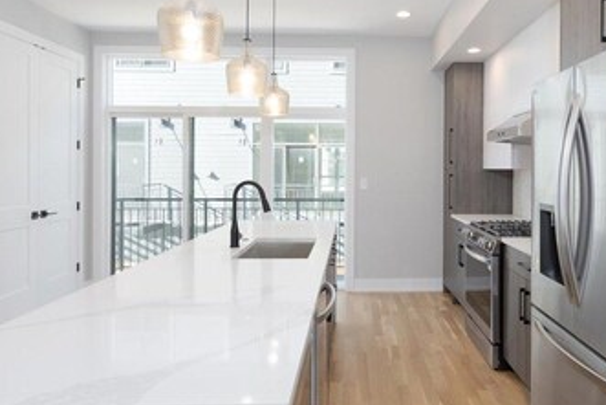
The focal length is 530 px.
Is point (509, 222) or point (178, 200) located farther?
point (178, 200)

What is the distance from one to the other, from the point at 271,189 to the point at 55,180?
2095 mm

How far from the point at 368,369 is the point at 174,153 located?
11.4 ft

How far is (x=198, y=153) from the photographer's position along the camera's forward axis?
597 cm

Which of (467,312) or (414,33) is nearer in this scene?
(467,312)

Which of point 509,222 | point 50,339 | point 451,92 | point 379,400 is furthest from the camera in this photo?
point 451,92

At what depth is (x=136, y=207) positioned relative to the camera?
613 cm

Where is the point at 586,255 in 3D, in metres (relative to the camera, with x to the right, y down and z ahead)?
(0.99, 0.18, 1.75)

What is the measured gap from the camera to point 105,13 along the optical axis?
512 cm

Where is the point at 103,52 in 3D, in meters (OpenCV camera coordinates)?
(-2.09, -1.63, 5.85)

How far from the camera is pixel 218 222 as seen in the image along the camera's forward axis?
6.07m

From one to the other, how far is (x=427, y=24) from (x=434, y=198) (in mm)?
1831

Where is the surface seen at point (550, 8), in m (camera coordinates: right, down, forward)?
(1.67, -1.31, 3.30)

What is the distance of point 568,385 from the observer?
1.95 m

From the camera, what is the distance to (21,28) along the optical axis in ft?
15.5

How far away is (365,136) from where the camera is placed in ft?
18.5

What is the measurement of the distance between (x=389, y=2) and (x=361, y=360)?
292 centimetres

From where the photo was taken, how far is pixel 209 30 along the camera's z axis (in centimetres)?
198

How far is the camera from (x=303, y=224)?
157 inches

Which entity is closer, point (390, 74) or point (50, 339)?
point (50, 339)

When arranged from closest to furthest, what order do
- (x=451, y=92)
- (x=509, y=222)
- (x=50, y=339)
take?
1. (x=50, y=339)
2. (x=509, y=222)
3. (x=451, y=92)

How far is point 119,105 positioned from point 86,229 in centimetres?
138

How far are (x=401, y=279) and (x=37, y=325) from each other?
4571mm
